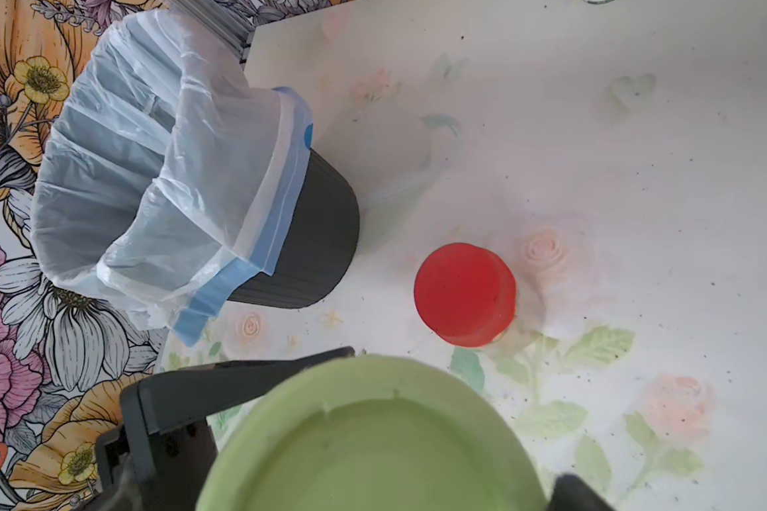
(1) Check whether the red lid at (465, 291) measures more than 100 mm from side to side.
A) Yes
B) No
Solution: B) No
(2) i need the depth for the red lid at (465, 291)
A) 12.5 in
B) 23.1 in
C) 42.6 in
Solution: A) 12.5 in
